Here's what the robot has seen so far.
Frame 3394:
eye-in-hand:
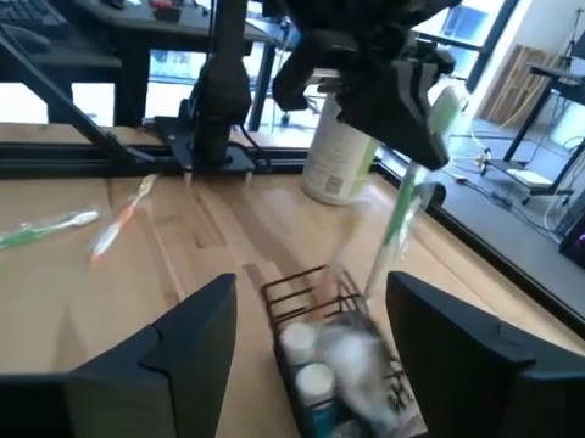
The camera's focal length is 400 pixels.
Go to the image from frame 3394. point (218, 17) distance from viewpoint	53 cm.
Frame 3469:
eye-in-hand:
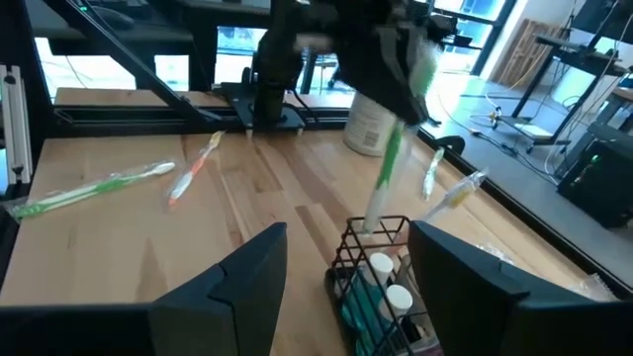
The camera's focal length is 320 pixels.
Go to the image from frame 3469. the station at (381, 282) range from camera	28 cm.
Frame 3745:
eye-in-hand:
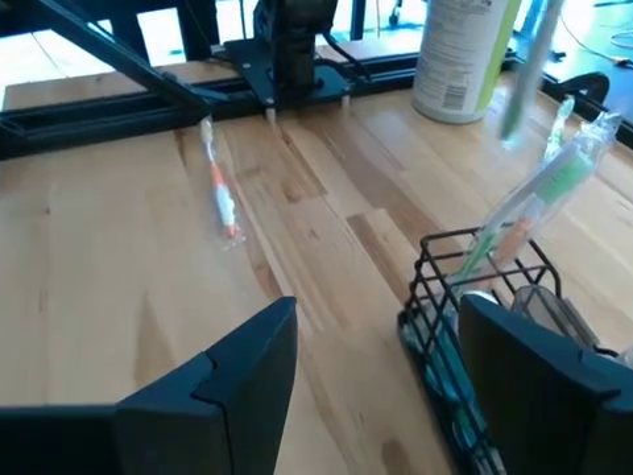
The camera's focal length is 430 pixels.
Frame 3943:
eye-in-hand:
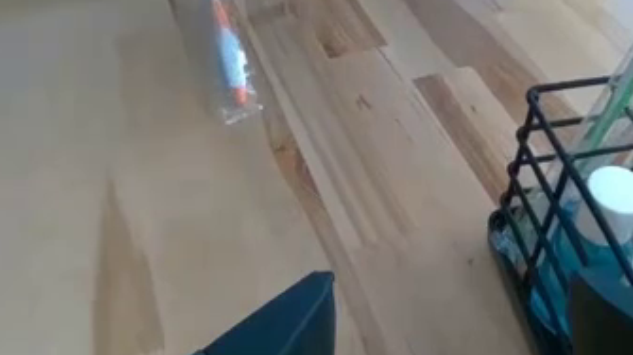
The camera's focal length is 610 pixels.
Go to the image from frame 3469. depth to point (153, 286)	33 cm.
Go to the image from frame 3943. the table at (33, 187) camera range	35 cm.
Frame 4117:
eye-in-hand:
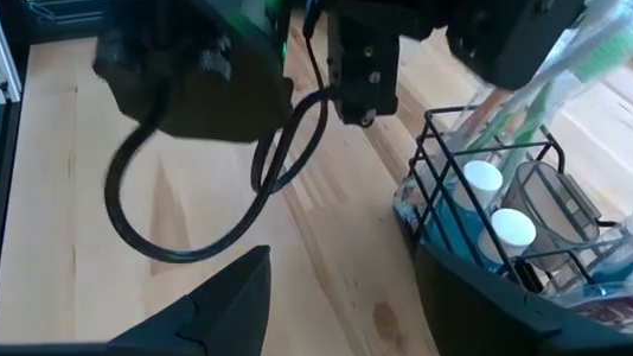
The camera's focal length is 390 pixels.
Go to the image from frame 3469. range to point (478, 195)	63 cm.
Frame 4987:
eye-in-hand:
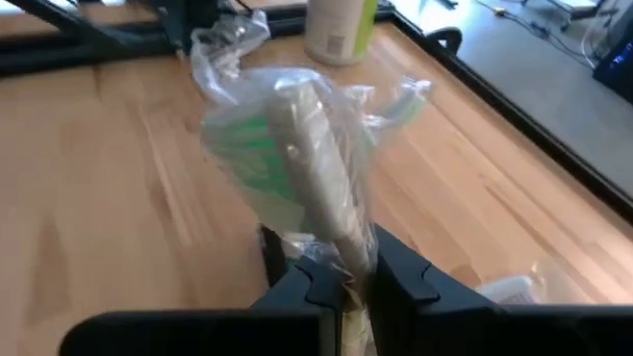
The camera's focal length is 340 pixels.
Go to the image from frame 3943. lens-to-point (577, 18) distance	44 cm.
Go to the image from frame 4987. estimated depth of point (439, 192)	41 cm.
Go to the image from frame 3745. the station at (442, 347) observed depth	26 cm.
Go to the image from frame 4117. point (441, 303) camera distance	9 cm.
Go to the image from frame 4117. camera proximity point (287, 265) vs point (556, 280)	Point (556, 280).
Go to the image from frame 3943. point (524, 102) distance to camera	38 cm.
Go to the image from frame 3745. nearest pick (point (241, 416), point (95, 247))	Point (241, 416).
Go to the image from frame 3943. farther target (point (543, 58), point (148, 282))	Point (543, 58).
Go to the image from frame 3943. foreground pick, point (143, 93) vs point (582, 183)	Point (582, 183).
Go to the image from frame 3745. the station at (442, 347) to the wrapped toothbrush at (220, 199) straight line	27 cm.
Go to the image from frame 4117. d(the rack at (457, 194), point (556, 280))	8 cm.
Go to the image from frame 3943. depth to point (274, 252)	32 cm.
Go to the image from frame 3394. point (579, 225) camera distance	263 cm.
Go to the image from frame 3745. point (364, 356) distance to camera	32 cm.
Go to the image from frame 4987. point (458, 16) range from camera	271 cm.
